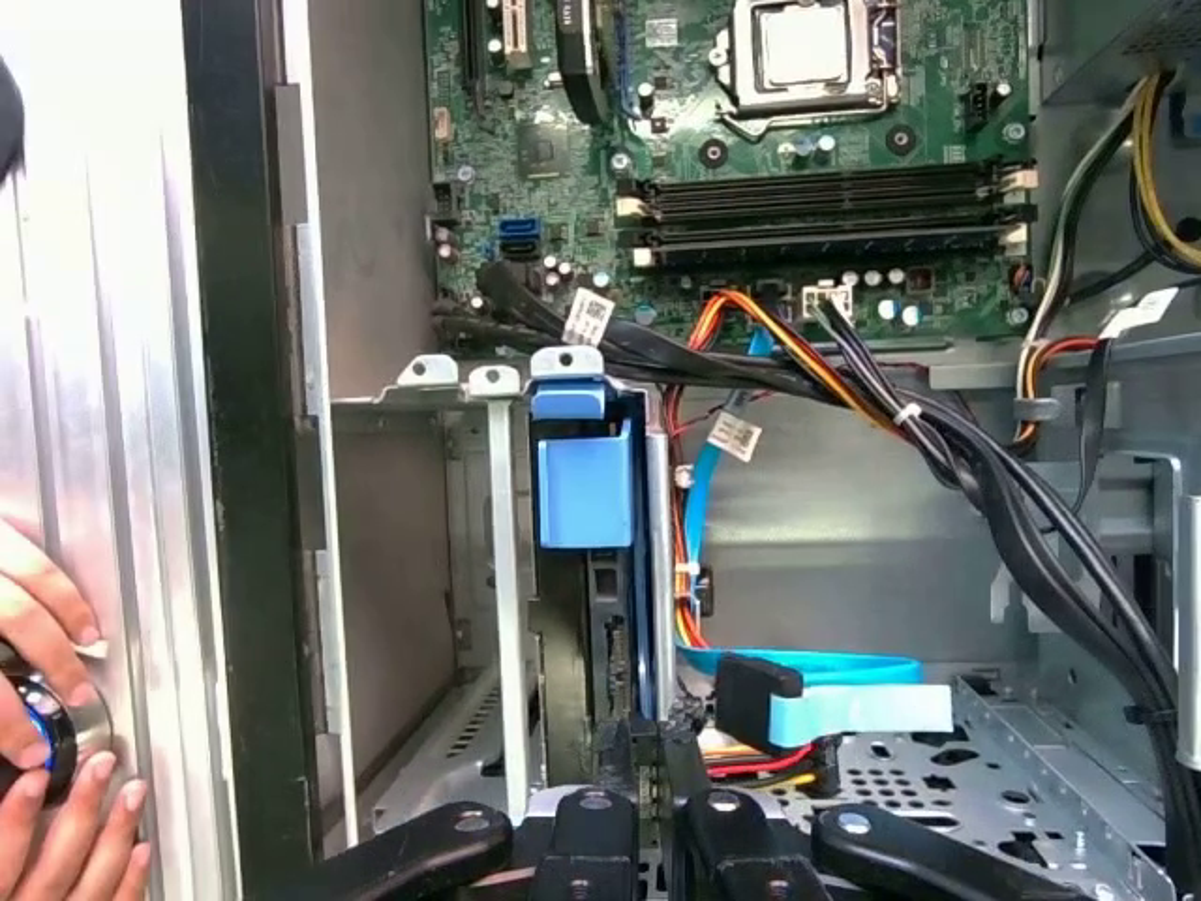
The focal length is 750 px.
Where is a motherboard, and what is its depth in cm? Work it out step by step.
Position in the image: (657, 154)
Endpoints: (434, 171), (1033, 171)
Apparent size = 1033 - 434 = 599 px
Actual size ~ 23.8 cm
Depth = focal length * actual size / apparent size = 750 * 23.8 / 599 = 29.8 cm
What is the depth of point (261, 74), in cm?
16.3
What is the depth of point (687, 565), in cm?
25.6
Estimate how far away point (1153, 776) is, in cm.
23.2
